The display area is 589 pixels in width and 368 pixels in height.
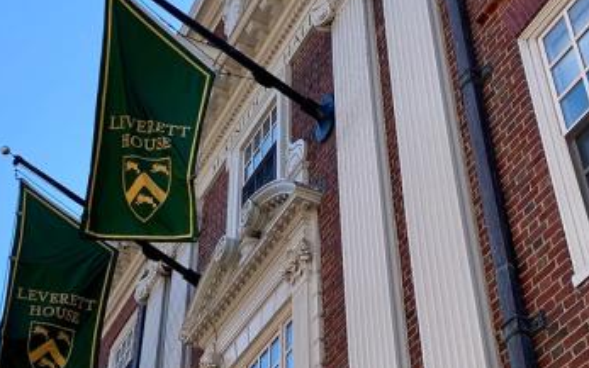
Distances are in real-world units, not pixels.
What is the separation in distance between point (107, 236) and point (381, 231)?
10.2ft

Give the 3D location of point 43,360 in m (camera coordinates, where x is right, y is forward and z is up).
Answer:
(-3.32, 14.42, -2.34)

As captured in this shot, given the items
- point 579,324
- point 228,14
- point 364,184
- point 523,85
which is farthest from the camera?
point 228,14

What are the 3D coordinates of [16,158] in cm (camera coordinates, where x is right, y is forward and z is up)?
(-428, 1677, 39)

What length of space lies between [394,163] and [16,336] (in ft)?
20.2

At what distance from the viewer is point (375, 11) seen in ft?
41.5

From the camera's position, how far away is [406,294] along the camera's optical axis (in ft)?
31.5

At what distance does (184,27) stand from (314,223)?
8.32 metres

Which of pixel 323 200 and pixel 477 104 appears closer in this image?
pixel 477 104

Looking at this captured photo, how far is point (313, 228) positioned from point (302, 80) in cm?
299

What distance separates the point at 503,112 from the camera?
9132 millimetres

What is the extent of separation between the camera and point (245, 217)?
13.4 metres

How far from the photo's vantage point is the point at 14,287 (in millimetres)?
14697

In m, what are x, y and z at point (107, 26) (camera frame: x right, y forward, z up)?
(-2.13, 12.53, 1.81)

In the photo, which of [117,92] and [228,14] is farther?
[228,14]

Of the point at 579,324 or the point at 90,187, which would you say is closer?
the point at 579,324

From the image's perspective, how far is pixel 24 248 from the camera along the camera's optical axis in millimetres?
15095

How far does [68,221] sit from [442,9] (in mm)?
6872

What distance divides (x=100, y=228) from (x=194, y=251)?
5.29 metres

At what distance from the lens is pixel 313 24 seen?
14376 millimetres

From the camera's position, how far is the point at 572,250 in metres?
7.61

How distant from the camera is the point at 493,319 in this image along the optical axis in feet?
26.9

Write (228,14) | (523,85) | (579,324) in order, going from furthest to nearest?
(228,14) > (523,85) > (579,324)
